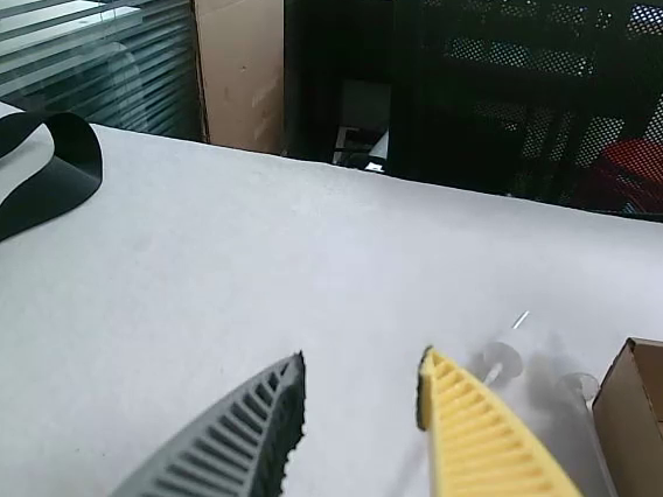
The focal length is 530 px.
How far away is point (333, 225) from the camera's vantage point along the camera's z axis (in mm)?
430

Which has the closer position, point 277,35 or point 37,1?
point 37,1

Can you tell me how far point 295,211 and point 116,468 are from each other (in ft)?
0.809

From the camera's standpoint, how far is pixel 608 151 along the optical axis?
2.027 ft

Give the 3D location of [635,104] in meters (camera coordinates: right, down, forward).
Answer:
(0.334, -0.158, 0.573)

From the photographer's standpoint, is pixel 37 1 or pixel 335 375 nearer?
pixel 335 375

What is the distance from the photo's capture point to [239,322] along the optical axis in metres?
0.334

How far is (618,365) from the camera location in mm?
265

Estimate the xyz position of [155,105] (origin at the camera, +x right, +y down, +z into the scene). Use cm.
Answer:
(-36.2, -29.5, 110.7)

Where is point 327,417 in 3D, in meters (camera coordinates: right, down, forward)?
(-0.002, 0.090, 0.280)

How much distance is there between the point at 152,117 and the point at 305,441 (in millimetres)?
987

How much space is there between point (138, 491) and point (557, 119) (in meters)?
0.629

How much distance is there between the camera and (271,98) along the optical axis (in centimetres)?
158.6

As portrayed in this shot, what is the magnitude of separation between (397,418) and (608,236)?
281 millimetres

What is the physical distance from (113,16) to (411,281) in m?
0.837

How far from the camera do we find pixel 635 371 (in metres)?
0.246

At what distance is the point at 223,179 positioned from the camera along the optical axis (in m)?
0.480

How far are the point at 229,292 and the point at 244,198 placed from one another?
0.122 m

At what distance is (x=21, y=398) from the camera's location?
0.915ft

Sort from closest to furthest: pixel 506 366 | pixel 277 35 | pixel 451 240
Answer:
1. pixel 506 366
2. pixel 451 240
3. pixel 277 35

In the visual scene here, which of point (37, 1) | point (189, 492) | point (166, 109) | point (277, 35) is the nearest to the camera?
point (189, 492)

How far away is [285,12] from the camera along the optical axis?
5.119 feet

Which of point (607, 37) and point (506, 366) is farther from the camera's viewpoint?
point (607, 37)
